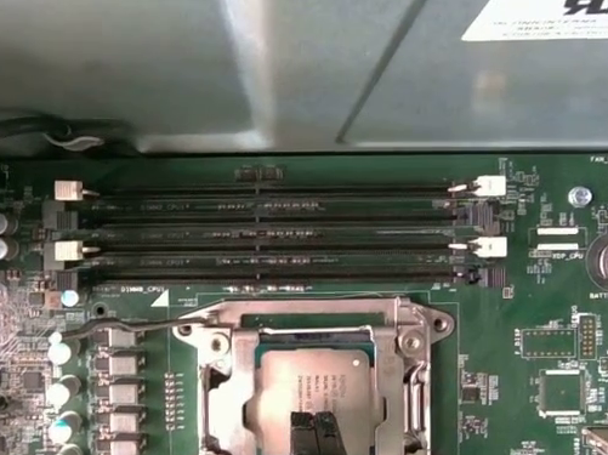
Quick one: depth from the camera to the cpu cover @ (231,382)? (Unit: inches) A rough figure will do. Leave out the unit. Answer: 7
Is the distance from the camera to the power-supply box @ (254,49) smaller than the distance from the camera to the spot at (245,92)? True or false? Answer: true
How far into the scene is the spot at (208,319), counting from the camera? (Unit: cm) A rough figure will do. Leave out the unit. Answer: 17
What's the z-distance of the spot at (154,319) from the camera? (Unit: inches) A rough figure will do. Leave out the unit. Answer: 7
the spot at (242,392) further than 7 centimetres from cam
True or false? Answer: true
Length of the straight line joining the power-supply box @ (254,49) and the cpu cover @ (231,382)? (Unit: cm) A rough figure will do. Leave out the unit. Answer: 12
